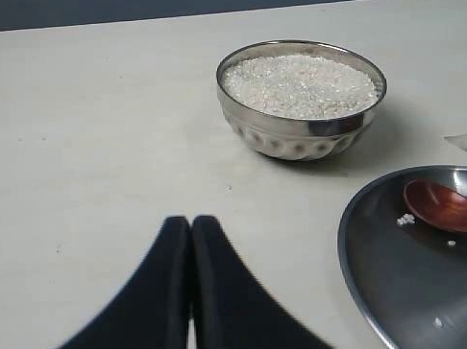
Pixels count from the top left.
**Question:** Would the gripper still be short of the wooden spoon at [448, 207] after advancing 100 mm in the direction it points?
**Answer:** Yes

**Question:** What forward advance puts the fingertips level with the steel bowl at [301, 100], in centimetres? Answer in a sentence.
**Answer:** The gripper's remaining advance to be level with the steel bowl at [301, 100] is 25.6 cm.

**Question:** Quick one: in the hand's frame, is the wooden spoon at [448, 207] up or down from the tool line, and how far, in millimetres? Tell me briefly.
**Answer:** It's 103 mm down.

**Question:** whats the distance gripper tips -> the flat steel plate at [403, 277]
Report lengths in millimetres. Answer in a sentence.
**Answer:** Distance from the claw tips to the flat steel plate at [403, 277] is estimated at 242 mm.

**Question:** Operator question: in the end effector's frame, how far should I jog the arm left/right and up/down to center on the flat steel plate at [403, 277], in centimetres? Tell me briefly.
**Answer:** It's 13.9 cm to the right and 12.7 cm down.

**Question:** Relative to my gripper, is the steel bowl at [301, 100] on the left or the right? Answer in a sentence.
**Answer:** To center on the steel bowl at [301, 100], the arm must translate right.

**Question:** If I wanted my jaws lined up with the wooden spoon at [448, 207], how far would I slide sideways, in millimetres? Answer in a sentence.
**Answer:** Measured left/right from the fingertips, the wooden spoon at [448, 207] sits 187 mm to the right.

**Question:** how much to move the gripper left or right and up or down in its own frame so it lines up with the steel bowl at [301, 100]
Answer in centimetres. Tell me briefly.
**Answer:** It's 9.0 cm to the right and 4.0 cm down.

